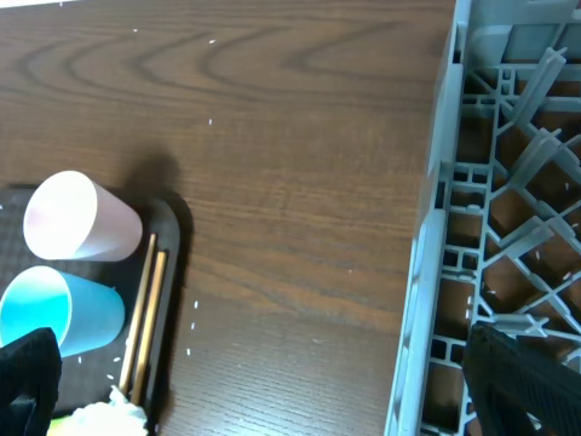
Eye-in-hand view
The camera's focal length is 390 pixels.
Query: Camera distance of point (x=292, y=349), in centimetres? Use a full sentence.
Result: From where the picture was taken, point (x=292, y=349) is about 32.9 centimetres away.
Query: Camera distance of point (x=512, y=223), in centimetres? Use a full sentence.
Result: From where the picture was taken, point (x=512, y=223) is about 30.2 centimetres away.
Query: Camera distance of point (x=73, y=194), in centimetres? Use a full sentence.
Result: From where the picture was taken, point (x=73, y=194) is about 32.8 centimetres away.
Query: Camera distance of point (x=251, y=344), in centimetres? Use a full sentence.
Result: From where the picture was taken, point (x=251, y=344) is about 33.8 centimetres away.
